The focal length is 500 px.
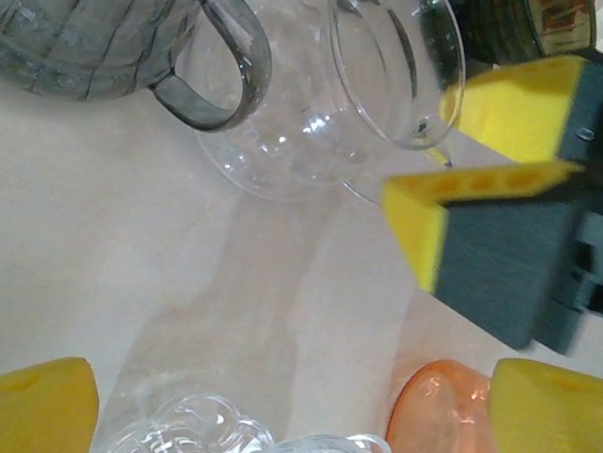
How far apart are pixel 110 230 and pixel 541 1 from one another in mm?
306

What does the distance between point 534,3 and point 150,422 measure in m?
0.337

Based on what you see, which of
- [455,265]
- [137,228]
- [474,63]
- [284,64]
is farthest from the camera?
[474,63]

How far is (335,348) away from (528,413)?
0.700 ft

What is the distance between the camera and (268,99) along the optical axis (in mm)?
197

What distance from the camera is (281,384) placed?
0.877 ft

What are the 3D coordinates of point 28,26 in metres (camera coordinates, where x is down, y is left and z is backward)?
(-0.062, 0.085, -0.149)

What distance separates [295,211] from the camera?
10.81 inches

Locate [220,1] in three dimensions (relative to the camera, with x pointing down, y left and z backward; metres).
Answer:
(-0.069, 0.025, -0.149)

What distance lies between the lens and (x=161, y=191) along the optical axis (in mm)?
224

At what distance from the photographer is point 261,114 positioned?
20.3 cm

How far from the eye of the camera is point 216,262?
0.796 ft

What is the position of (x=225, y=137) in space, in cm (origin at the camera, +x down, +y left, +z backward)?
(-4.3, 3.6, -23.8)

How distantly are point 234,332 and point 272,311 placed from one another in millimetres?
25

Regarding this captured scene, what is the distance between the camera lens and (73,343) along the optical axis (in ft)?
0.655

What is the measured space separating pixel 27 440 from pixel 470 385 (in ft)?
1.136

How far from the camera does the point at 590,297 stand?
15.4cm

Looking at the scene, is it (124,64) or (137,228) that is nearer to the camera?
(124,64)

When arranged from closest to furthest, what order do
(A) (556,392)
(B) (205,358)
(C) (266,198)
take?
(A) (556,392), (B) (205,358), (C) (266,198)

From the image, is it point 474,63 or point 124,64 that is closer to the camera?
point 124,64

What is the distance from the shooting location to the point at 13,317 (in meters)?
0.186

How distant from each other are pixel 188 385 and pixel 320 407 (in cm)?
8.5

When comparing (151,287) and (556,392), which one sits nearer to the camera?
(556,392)
